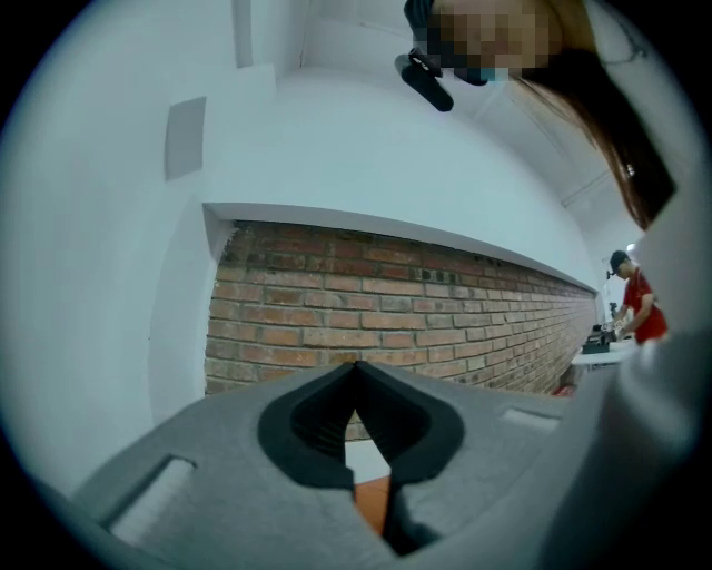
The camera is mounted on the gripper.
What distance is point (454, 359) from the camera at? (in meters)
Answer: Roughly 0.553 meters.
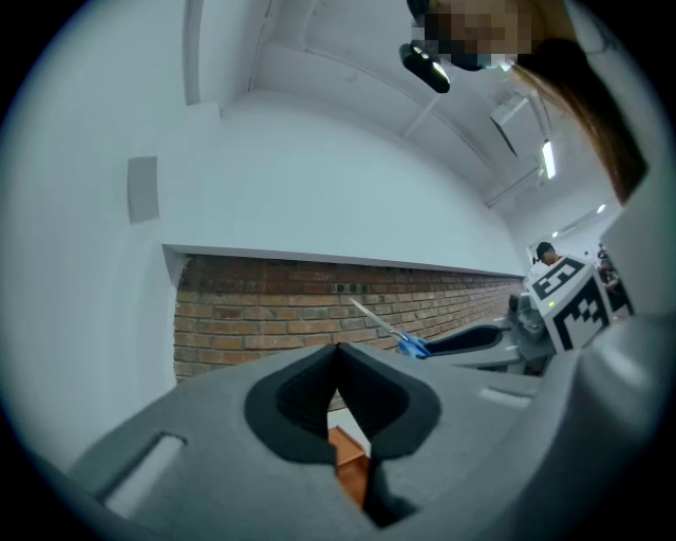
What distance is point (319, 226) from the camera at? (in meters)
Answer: Roughly 0.670 meters.
